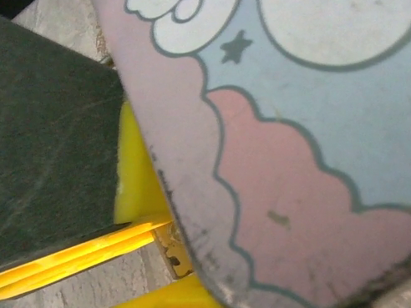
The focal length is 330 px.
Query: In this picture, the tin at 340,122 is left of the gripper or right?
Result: right
